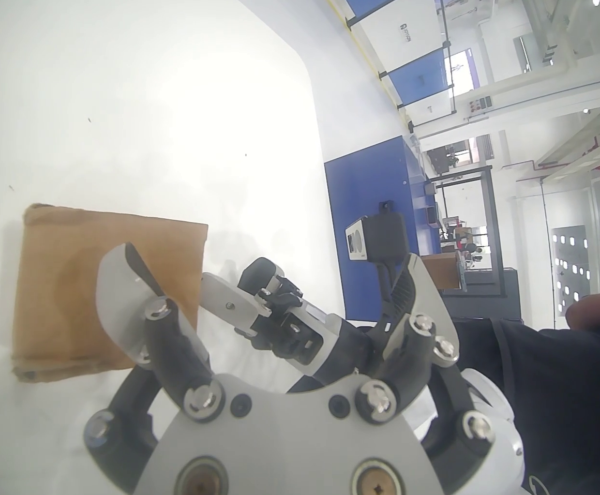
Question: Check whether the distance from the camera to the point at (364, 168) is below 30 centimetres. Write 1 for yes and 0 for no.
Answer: 0

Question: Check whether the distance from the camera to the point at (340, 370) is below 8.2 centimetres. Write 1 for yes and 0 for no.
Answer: 0

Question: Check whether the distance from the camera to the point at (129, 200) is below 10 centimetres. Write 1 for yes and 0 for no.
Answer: 0

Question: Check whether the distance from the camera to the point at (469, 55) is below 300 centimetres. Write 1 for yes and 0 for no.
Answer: 0

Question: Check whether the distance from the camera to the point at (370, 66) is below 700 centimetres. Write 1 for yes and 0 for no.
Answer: 1

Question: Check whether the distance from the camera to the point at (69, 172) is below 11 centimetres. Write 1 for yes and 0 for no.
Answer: 0

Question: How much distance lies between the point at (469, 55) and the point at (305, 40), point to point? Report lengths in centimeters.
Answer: 533.0 centimetres

